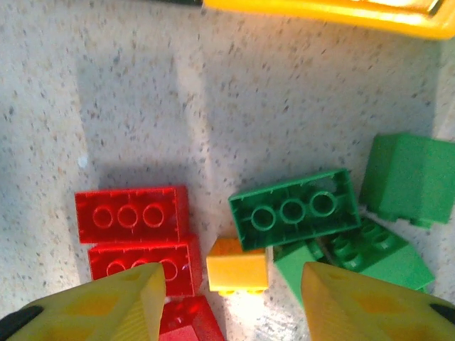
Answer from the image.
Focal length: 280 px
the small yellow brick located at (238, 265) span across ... 3.2 cm
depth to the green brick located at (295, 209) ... 15.0 cm
